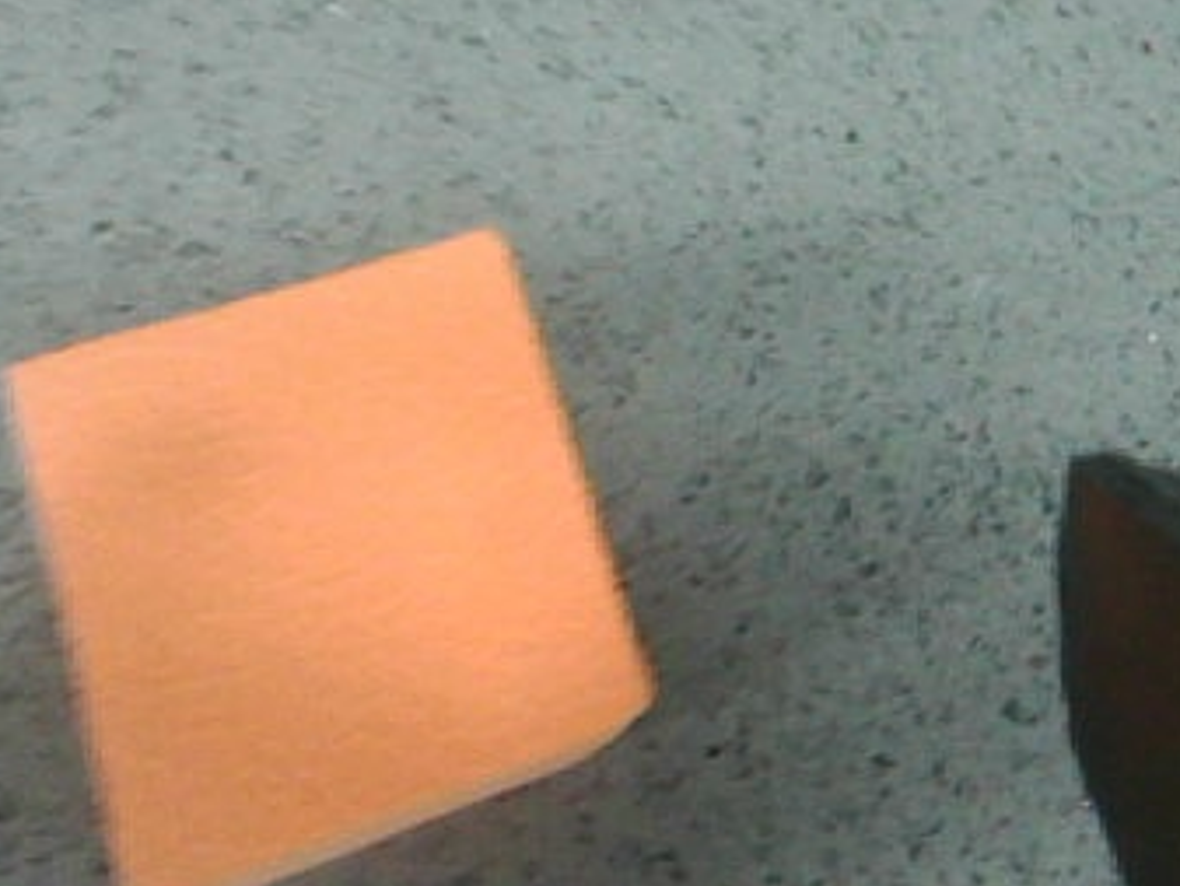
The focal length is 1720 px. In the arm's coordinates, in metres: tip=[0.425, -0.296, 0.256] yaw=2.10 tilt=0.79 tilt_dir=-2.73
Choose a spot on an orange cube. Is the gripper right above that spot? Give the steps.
Orange cube: at (344, 614)
Spot straight below the gripper: (377, 782)
Error right in the picture ≈ -0.004 m
Error up in the picture ≈ 0.015 m
Picture right, in the arm's axes = (cos(yaw), sin(yaw)) = (cos(2.10), sin(2.10)) = (-0.505, 0.863)
Picture up, in the arm's axes = (-sin(yaw), cos(yaw)) = (-0.863, -0.505)
Move = error right · picture right + error up · picture up = -0.004 · (-0.505, 0.863) + 0.015 · (-0.863, -0.505) = (-0.011, -0.011) m
Goal = tip + move = (0.425, -0.296) + (-0.011, -0.011) = (0.414, -0.307) m
Distance to move = √((-0.011)² + (-0.011)²) = 0.016 m
Lined up (within 0.02 m)? 0.016 < 0.02, so yes
